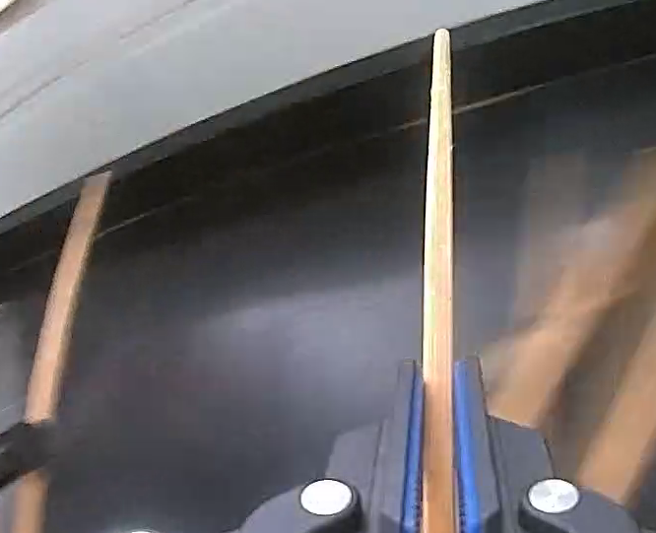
Depth to the point at column 134, row 482, please. In cm, please. Round it.

31 cm.

How far does the point at column 613, row 329 lie from the point of view of this shot (cm)? Round it.

22 cm.

For the log: distance between the point at column 134, row 482 and the point at column 494, row 16 (cm)? Round it.

31 cm.

The point at column 248, row 69 is less than 80 cm from camera, true? Yes or no?

Yes.

The point at column 266, row 529 or the point at column 205, row 152: which one is farther away from the camera?

The point at column 205, row 152.

what is distance of the point at column 106, row 117 to the camera
In cm, please. Round it.

35 cm.

What distance separates the point at column 494, row 16 from the camera (cm)? Round it.

29 cm.

Give an estimate of the distance between the point at column 266, row 529 and the point at column 106, row 117. In cm, please. Round it.

33 cm.

